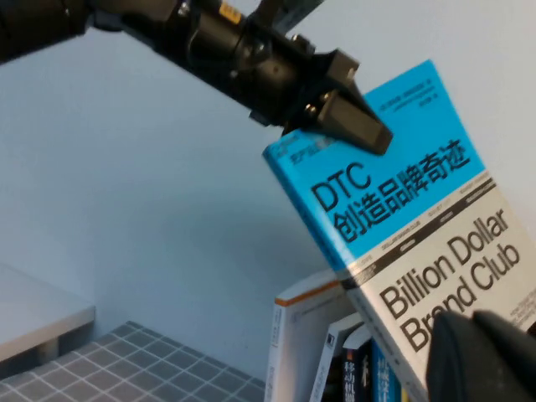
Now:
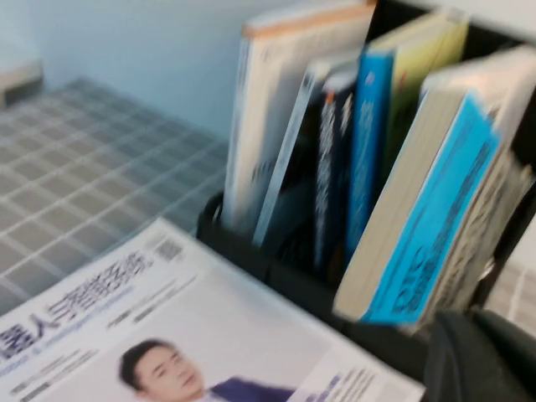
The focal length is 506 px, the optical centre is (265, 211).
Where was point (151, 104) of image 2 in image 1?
[188, 346]
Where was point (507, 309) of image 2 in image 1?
out of view
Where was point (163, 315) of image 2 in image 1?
out of view
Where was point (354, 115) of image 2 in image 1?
[372, 368]
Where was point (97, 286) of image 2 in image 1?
out of view
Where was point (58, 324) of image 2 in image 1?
out of view
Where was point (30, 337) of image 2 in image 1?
out of view
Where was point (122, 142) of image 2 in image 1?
[162, 386]
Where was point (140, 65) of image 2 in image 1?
[181, 312]
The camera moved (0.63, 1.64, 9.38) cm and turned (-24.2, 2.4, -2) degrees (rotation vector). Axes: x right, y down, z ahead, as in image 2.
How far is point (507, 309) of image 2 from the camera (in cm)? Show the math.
Match in image 1: out of view, so can't triangulate
Estimated depth ≈ 58.2 cm
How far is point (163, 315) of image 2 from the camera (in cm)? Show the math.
Match in image 1: out of view, so can't triangulate
Estimated depth ≈ 42.8 cm
